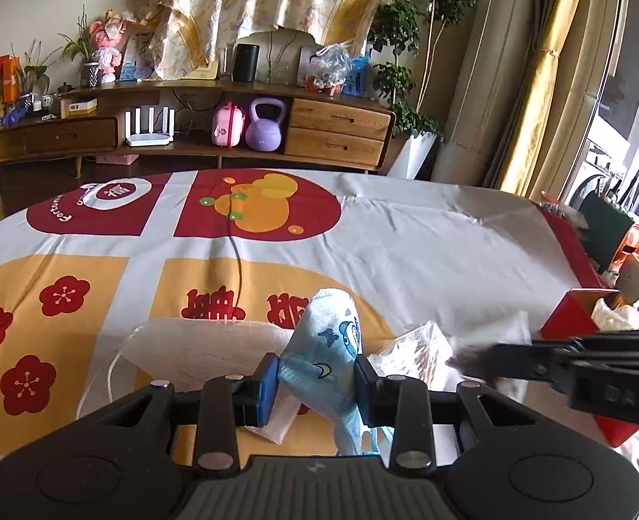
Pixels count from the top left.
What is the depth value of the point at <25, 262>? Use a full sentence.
The point at <25, 262> is at a depth of 26.4 centimetres.
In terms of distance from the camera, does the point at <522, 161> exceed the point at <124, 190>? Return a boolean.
True
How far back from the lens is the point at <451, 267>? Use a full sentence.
The camera is separated from the point at <451, 267> by 41.3 centimetres.
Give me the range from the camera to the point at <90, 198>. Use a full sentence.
The estimated depth of the point at <90, 198> from the camera is 38.6 centimetres.
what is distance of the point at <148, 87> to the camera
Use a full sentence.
The point at <148, 87> is at a depth of 132.8 centimetres.
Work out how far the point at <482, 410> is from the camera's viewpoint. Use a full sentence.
In camera coordinates, the point at <482, 410> has a depth of 7.4 centimetres.
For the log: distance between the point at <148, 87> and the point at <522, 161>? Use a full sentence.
The point at <148, 87> and the point at <522, 161> sit about 192.8 centimetres from each other.
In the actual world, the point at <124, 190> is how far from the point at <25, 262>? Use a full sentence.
In the real scene, the point at <124, 190> and the point at <25, 262> are separated by 18.8 centimetres, point to point.
